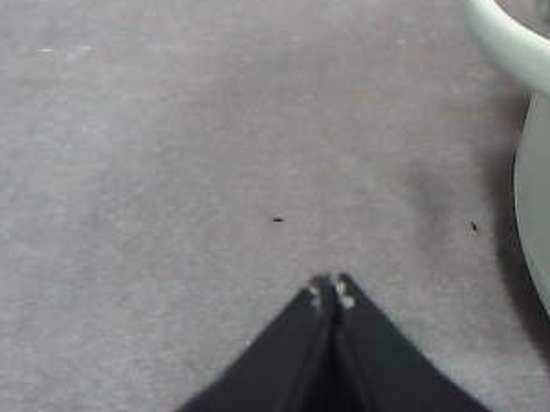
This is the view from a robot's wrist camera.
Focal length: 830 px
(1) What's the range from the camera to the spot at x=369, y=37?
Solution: 0.407 m
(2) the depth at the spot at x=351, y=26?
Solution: 0.415 m
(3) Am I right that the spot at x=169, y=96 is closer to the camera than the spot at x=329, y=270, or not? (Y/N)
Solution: N
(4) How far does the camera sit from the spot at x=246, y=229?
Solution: 0.304 m
